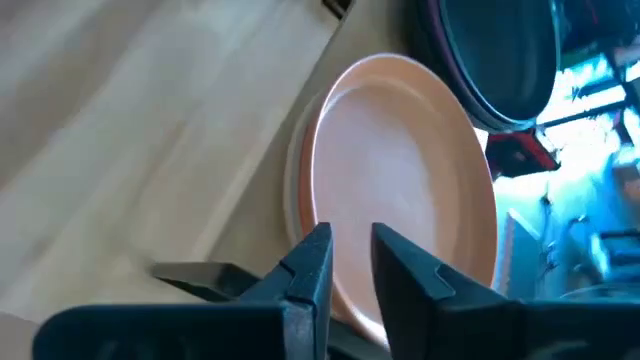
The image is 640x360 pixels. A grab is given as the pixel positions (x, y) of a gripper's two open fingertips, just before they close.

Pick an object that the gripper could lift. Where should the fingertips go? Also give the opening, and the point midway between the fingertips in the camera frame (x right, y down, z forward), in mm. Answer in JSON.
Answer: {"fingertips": [[383, 48], [405, 124]], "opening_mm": 61, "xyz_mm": [53, -73, 252]}

